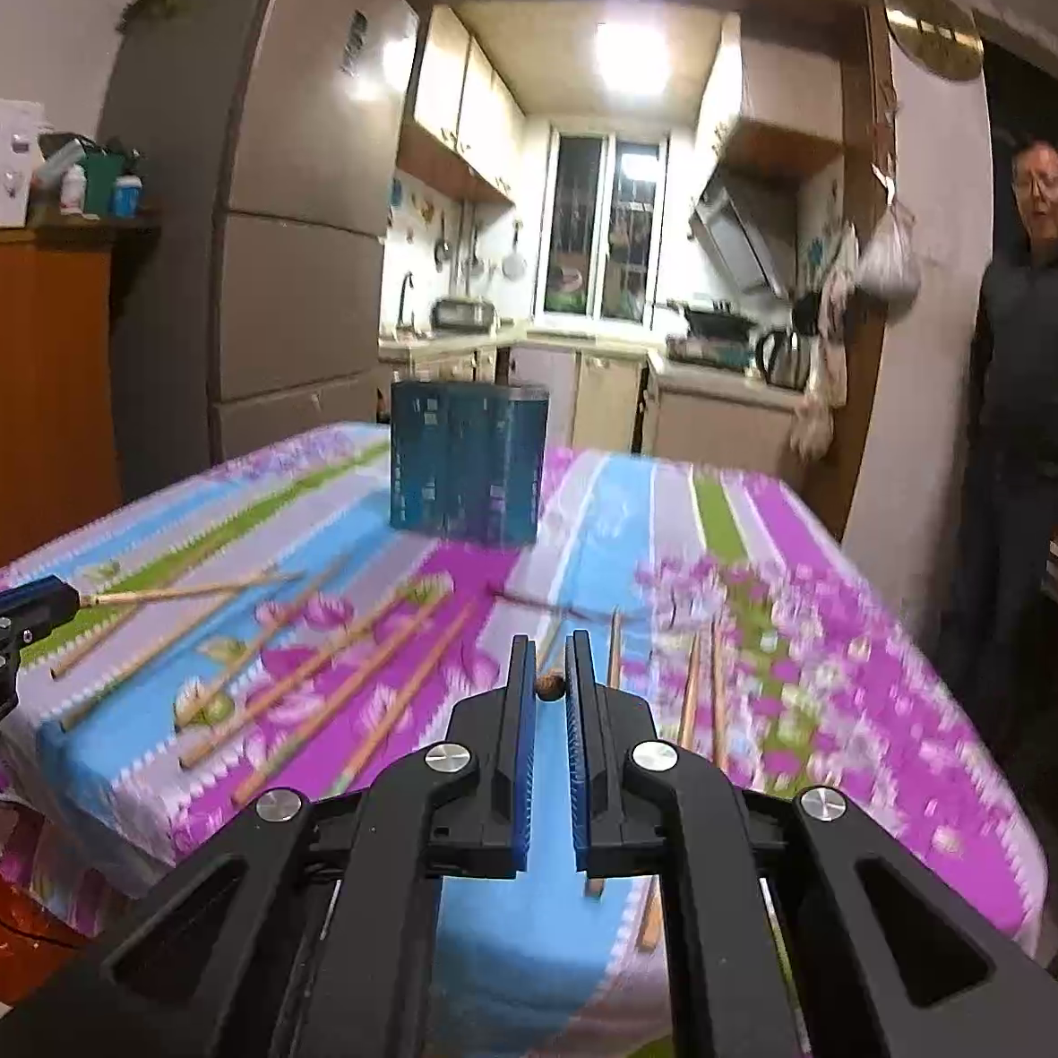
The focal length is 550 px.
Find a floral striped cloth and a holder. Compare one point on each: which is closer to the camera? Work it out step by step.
Floral striped cloth: at (862, 700), depth ≈ 30.1 cm
Holder: at (468, 467), depth ≈ 47.8 cm
Depths: 30.1 < 47.8
Answer: floral striped cloth
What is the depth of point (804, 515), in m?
0.673
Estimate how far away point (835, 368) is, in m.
1.349
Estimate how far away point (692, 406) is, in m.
1.639
